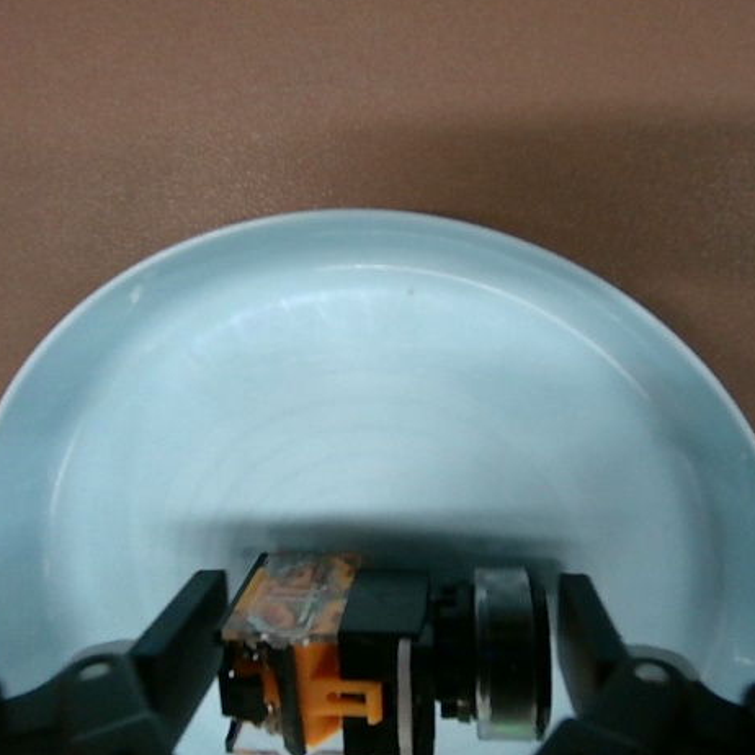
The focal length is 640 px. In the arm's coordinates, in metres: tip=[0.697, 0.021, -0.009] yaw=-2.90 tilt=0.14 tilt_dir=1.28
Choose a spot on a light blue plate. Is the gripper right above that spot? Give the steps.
Light blue plate: at (406, 388)
Spot straight below the gripper: (392, 614)
Gap right in the picture ≈ 0.006 m
Gap up in the picture ≈ 0.063 m
Picture right, in the arm's axes = (cos(yaw), sin(yaw)) = (cos(-2.90), sin(-2.90)) = (-0.971, -0.239)
Picture up, in the arm's axes = (-sin(yaw), cos(yaw)) = (0.239, -0.971)
Move = gap right × picture right + gap up × picture up = 0.006 × (-0.971, -0.239) + 0.063 × (0.239, -0.971) = (0.009, -0.063) m
New position = tip + move = (0.697, 0.021) + (0.009, -0.063) = (0.706, -0.042) m
Distance to move = √(0.009² + (-0.063)²) = 0.064 m
Lined up (within 0.02 m)? 0.064 ≥ 0.02, so no
